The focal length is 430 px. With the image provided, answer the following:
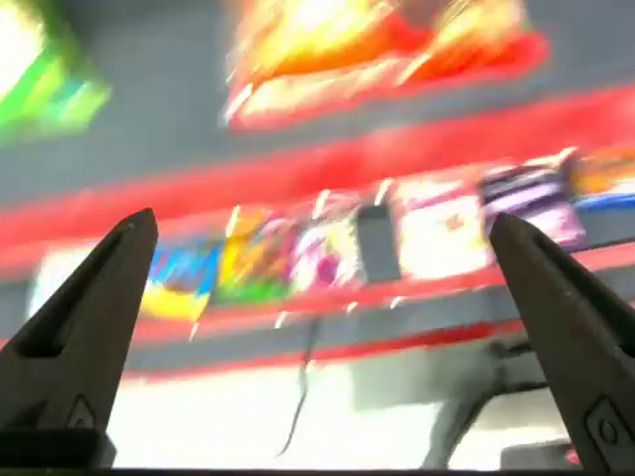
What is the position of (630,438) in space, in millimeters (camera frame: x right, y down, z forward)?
(54, 35, 78)

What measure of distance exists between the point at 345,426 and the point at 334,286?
0.542 meters

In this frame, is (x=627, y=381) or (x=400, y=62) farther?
(x=400, y=62)

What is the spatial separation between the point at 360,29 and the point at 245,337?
2.899ft

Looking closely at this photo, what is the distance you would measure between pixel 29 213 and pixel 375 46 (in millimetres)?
242

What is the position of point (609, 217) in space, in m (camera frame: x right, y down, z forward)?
(0.407, -0.028, 0.634)

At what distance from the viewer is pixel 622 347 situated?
88 millimetres

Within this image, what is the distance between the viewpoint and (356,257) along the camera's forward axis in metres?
0.643

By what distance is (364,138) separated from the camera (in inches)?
10.31

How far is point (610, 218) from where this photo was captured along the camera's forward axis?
63.4cm

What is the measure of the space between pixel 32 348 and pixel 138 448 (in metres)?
1.169

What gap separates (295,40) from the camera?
251 millimetres

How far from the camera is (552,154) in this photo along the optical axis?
0.270 meters

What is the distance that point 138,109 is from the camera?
293 millimetres

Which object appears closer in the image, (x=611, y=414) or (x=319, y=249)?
(x=611, y=414)

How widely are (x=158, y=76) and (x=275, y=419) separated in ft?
3.075

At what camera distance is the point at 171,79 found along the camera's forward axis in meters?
0.297

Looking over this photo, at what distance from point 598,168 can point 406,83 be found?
0.498 m

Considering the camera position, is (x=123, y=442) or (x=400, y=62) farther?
(x=123, y=442)

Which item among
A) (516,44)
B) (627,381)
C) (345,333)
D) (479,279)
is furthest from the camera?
(345,333)

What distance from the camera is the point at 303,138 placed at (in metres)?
0.267

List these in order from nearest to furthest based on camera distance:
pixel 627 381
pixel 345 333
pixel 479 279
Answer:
pixel 627 381
pixel 479 279
pixel 345 333

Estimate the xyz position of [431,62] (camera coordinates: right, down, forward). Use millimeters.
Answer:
(65, -100, 256)
